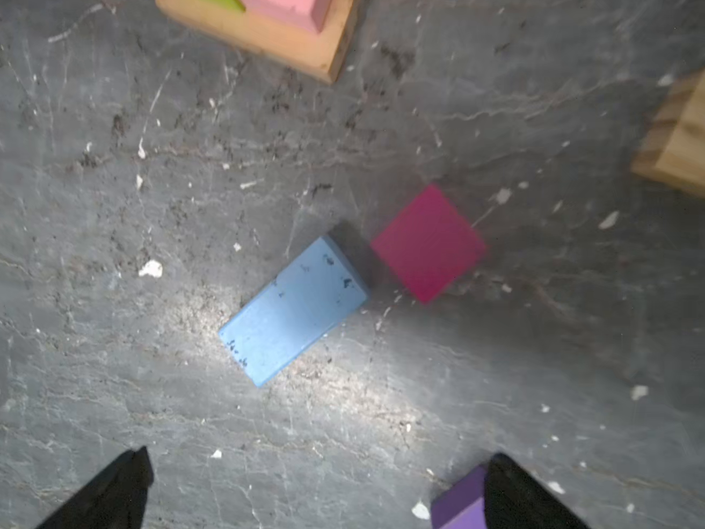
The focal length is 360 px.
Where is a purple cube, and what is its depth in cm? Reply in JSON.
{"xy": [457, 509], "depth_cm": 14.2}
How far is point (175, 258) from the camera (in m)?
0.168
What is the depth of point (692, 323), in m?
0.128
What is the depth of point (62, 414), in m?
0.195
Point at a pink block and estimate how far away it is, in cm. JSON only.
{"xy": [429, 245], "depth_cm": 12.9}
